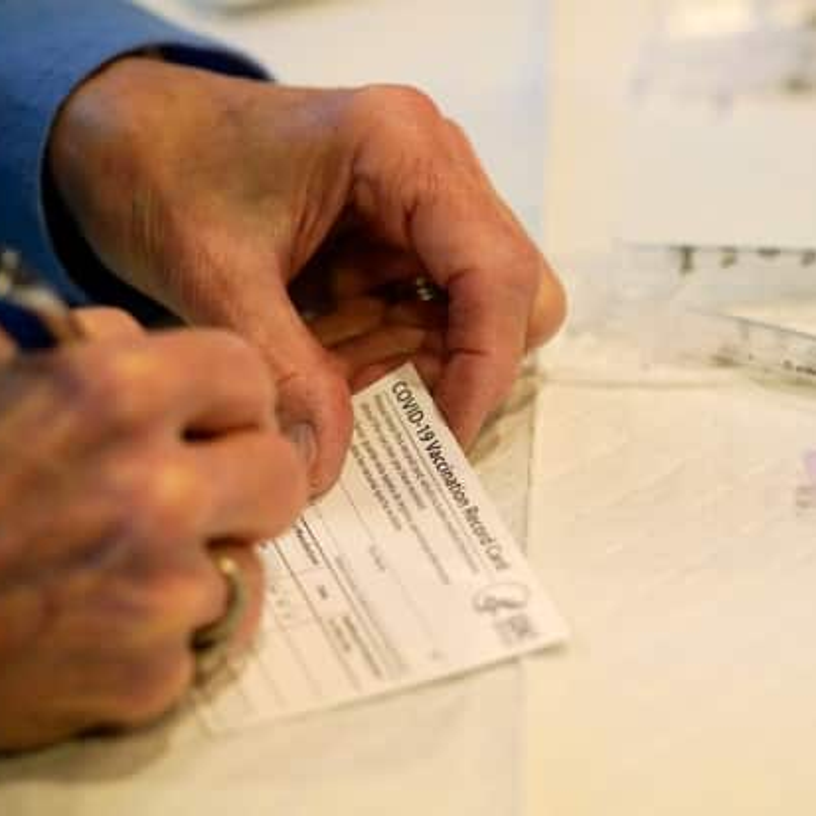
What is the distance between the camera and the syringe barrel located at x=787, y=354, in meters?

0.509 m.

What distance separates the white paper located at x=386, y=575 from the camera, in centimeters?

Around 44.5 cm.

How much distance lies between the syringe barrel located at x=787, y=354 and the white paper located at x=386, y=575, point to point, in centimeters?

Around 12.5 cm, point to point.

